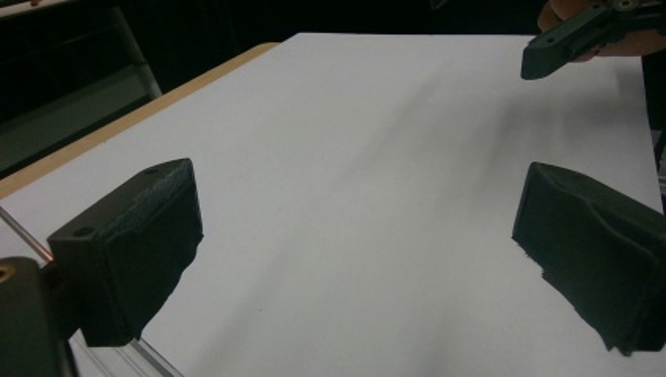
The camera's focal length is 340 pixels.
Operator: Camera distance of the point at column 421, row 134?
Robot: 31.9 cm.
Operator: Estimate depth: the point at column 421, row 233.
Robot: 22.6 cm.
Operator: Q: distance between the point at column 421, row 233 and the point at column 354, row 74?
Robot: 28.8 cm.
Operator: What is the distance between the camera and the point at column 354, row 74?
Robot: 44.9 cm.
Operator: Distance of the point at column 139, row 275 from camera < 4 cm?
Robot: No.
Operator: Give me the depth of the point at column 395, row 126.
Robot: 33.8 cm.
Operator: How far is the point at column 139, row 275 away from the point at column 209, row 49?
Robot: 258.7 cm.
